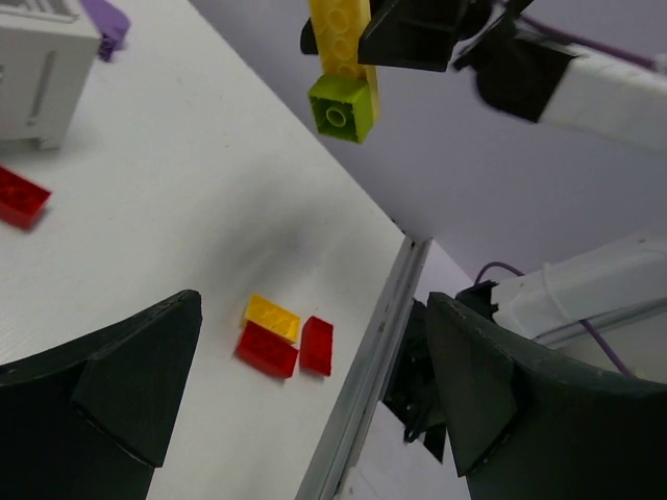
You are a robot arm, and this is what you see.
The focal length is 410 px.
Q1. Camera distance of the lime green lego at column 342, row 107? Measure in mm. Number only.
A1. 231

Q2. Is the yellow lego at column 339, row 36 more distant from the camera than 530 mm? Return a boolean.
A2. False

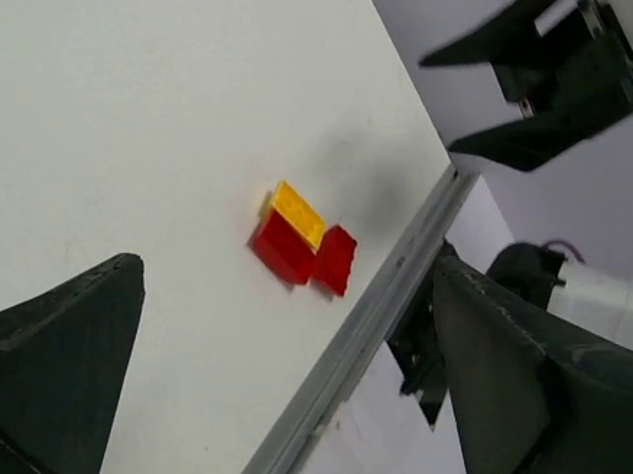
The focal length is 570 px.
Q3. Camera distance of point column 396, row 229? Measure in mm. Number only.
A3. 664

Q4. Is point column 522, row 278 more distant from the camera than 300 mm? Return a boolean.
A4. True

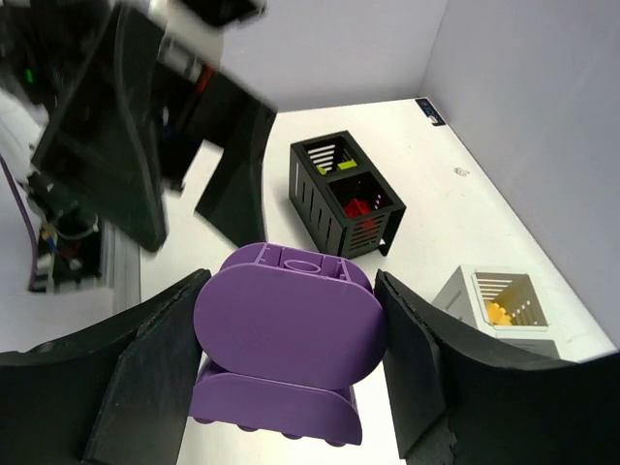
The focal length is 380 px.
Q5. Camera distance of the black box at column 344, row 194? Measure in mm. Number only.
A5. 616

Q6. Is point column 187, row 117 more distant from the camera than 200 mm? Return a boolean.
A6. True

